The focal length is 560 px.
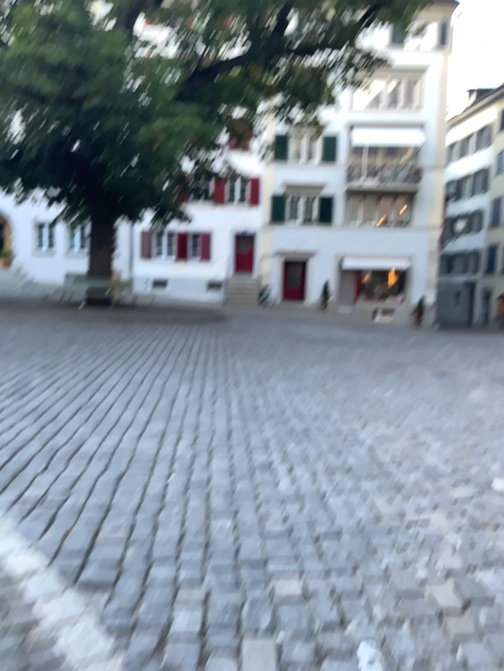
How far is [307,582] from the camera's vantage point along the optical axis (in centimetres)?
240

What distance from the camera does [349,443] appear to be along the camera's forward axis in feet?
14.2

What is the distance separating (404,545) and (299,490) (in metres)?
0.78

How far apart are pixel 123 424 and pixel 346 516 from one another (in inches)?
83.9

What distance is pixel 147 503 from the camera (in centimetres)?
311

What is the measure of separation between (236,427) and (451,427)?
184 cm

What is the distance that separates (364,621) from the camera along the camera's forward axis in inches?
84.1

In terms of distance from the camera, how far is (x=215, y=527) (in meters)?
2.87

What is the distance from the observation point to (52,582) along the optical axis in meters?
2.32

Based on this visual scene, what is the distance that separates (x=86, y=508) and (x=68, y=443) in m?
1.11

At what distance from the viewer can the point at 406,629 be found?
210 cm

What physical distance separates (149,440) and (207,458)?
56 centimetres

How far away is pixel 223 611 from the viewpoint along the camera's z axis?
2166 mm

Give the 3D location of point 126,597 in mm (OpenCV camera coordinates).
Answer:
(-495, 1069, 2225)

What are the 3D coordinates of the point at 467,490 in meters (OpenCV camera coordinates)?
(1.33, 1.00, 3.46)

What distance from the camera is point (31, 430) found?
4.29 metres

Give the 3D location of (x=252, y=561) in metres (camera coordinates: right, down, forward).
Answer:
(0.00, 1.06, 2.55)
